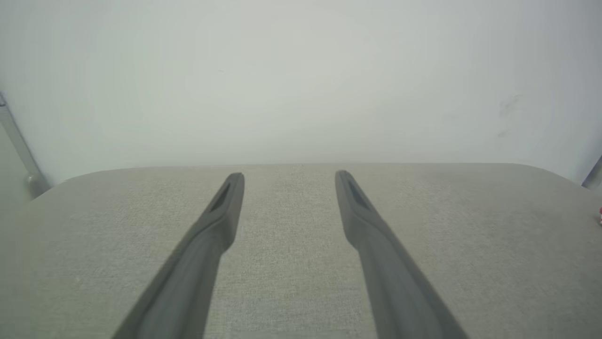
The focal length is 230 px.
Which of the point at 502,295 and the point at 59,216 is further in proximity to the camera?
the point at 59,216

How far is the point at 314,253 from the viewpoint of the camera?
0.269 meters

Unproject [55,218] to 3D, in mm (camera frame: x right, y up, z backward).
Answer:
(-355, -85, -315)

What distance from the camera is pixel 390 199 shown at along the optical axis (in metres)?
0.370

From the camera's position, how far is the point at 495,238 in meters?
0.299

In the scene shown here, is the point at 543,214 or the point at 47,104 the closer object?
the point at 543,214

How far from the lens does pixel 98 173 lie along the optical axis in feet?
1.445

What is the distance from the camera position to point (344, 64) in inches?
23.08

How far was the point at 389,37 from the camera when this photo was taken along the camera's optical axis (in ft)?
1.864

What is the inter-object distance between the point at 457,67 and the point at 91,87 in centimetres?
95.0

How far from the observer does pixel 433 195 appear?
1.266 feet

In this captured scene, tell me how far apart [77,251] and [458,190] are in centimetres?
56.4

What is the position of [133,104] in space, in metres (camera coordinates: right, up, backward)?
(-0.430, 0.141, -0.581)

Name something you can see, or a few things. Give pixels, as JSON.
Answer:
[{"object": "garment", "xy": [600, 215]}]

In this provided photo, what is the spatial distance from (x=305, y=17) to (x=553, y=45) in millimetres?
711

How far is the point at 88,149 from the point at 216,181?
50.0 cm

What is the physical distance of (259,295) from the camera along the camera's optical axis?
0.728 ft

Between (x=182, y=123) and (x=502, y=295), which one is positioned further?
(x=182, y=123)
